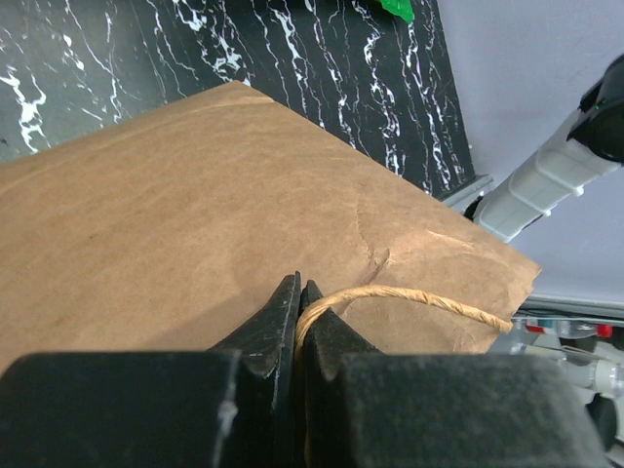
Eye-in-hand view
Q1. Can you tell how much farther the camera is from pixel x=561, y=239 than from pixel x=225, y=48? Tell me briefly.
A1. by 0.329 meters

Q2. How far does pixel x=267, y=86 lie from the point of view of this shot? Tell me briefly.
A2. Approximately 0.472 meters.

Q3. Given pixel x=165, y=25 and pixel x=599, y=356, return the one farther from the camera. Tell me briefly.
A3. Pixel x=599, y=356 is deeper.

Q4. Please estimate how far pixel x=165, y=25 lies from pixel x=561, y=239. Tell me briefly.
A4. I'd say 0.795 meters.

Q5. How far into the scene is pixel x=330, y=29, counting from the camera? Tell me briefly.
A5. Depth: 0.541 meters.

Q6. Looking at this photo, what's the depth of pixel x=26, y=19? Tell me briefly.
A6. Estimated at 0.320 meters.

